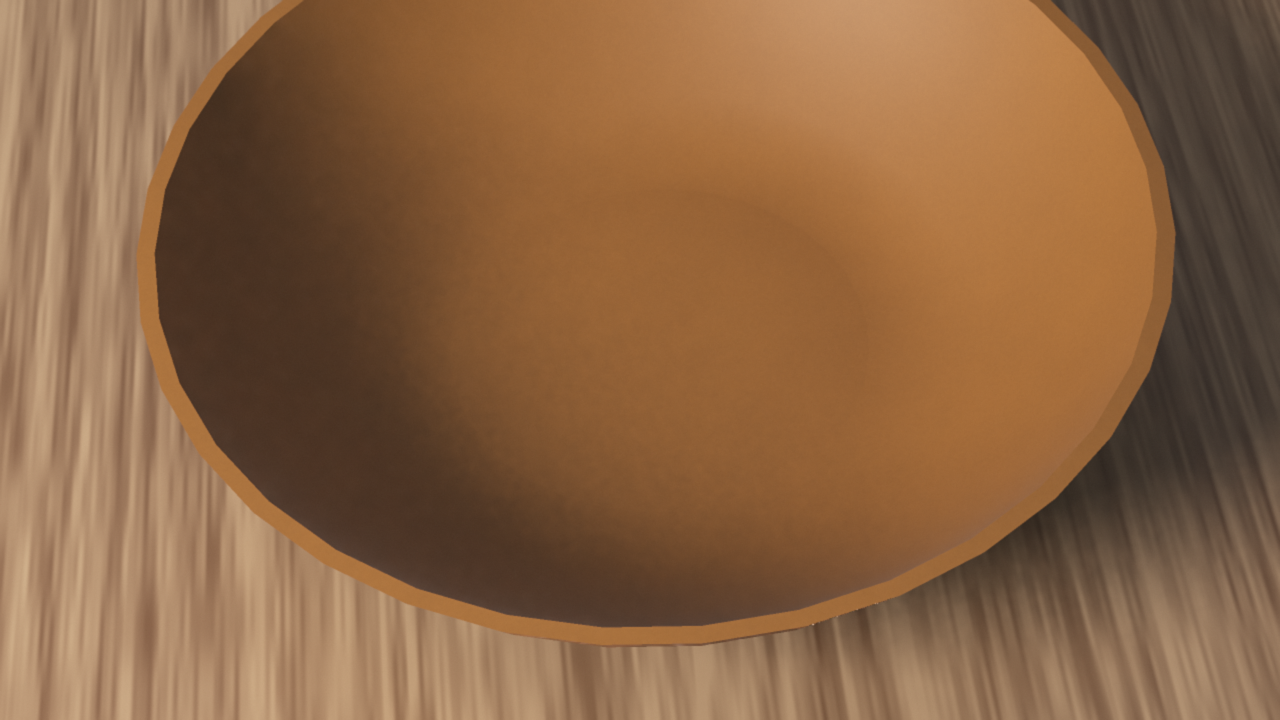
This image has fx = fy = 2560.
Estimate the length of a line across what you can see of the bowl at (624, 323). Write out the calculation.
True size ≈ 16.3 cm
Edge pixels: (141, 323), (1163, 323)
Apparent size = 1163 − 141 = 1022 px
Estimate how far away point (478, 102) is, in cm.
47.7
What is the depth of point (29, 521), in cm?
43.6
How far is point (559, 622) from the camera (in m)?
0.373
